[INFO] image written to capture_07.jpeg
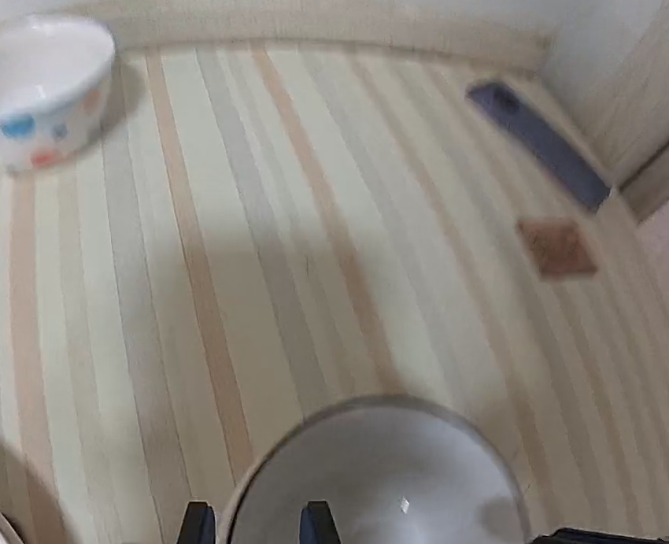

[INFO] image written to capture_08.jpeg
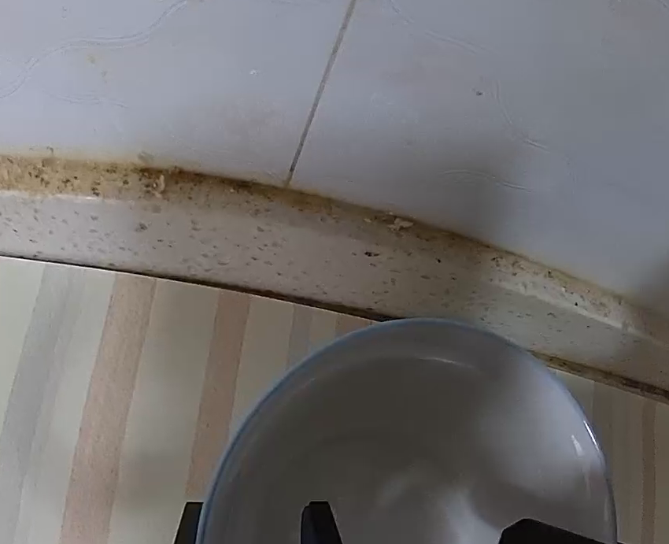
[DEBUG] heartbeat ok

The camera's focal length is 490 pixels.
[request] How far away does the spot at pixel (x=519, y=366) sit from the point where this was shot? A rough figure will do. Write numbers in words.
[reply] Thirteen centimetres.
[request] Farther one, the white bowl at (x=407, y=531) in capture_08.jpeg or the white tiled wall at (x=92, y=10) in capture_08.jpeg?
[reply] The white bowl.
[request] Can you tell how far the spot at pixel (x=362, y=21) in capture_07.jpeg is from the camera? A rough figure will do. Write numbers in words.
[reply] Thirty-eight centimetres.
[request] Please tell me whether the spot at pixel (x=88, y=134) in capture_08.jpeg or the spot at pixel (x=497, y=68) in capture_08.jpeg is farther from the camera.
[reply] The spot at pixel (x=88, y=134) in capture_08.jpeg.
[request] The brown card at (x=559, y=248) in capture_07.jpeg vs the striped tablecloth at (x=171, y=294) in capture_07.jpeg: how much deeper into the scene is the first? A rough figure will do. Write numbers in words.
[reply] Ten centimetres.
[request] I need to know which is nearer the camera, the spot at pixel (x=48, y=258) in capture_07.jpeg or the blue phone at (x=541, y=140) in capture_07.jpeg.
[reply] The spot at pixel (x=48, y=258) in capture_07.jpeg.
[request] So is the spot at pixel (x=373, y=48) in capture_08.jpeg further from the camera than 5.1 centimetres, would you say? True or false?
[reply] True.
